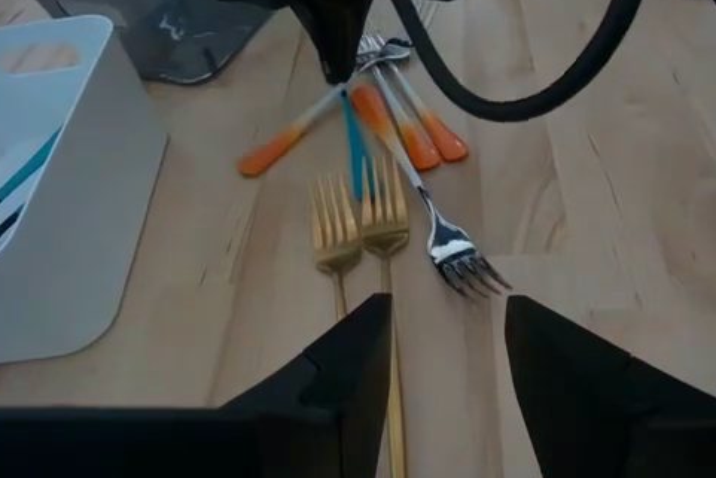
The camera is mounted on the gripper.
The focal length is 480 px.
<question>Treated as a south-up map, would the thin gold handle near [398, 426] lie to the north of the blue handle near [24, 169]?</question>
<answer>Yes</answer>
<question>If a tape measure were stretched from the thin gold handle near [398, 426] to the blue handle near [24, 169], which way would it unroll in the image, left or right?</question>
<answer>Left</answer>
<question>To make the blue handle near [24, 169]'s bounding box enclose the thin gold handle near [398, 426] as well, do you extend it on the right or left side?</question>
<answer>Right</answer>
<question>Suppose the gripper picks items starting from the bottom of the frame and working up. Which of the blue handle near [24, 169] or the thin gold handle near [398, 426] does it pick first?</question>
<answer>The thin gold handle</answer>
